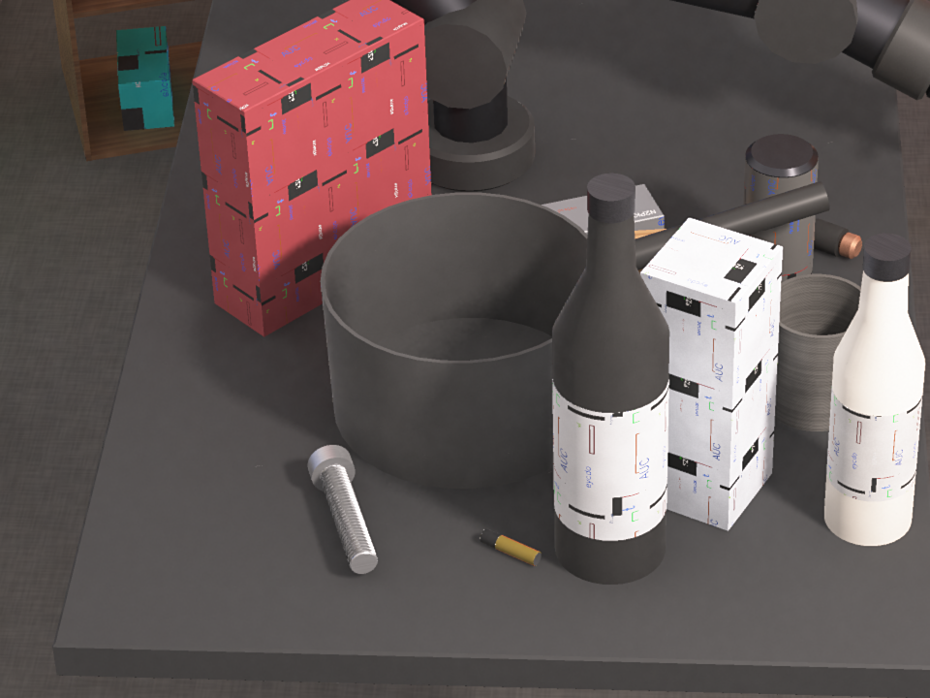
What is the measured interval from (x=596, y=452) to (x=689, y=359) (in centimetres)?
9.5

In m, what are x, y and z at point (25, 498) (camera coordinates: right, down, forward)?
(-0.480, 0.164, 3.286)

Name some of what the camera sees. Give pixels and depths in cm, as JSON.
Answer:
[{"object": "plug", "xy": [836, 239], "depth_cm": 229.4}]

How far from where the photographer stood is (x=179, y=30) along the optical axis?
13.218 feet

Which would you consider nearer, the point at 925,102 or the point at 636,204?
the point at 636,204

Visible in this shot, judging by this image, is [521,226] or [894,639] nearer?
[894,639]

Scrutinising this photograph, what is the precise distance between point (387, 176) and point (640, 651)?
0.47 m

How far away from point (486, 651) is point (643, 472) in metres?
0.16

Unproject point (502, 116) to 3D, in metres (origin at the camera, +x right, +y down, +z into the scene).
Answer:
(0.030, -0.184, 2.384)

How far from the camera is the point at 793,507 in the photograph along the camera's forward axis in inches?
82.01

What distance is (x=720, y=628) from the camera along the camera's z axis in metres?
1.99

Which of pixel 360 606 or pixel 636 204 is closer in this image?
pixel 360 606

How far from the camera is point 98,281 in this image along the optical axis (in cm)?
359.3

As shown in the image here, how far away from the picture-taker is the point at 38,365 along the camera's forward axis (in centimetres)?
346.9

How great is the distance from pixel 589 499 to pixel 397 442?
0.574 ft

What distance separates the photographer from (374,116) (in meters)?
2.22

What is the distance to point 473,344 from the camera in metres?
2.23

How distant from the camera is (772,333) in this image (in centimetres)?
202.3
